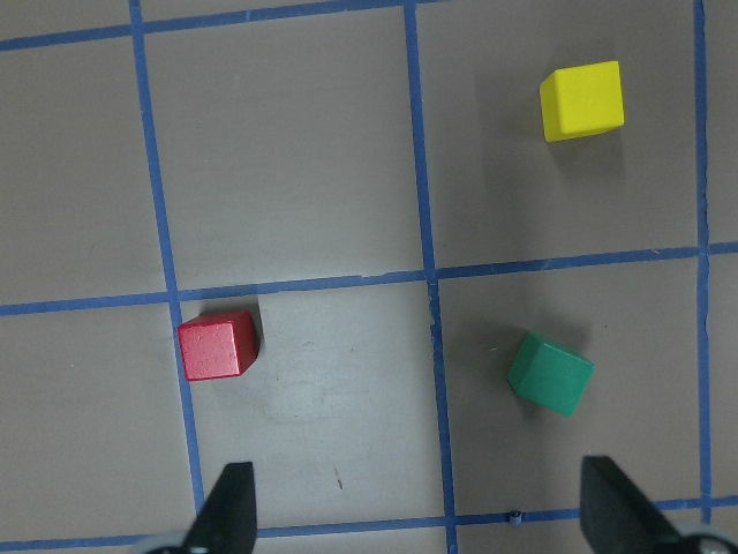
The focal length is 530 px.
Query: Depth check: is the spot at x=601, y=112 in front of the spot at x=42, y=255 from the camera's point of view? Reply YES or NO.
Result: YES
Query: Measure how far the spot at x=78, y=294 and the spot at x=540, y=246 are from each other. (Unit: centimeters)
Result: 43.0 centimetres
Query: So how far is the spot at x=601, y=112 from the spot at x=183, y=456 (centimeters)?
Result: 48.2 centimetres
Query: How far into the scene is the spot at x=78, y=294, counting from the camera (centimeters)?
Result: 50.2 centimetres
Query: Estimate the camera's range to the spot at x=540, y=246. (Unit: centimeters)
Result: 48.2 centimetres
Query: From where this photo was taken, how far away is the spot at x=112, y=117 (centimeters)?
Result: 48.2 centimetres
